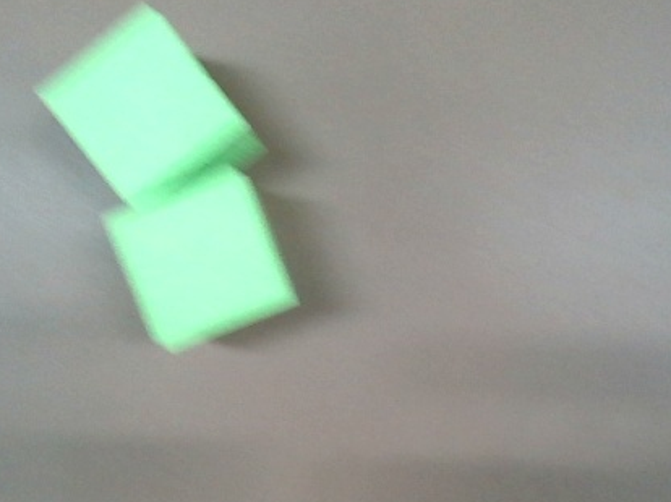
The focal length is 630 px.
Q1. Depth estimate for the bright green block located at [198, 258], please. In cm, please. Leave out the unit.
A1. 27

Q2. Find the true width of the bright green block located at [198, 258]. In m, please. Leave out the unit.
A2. 0.06

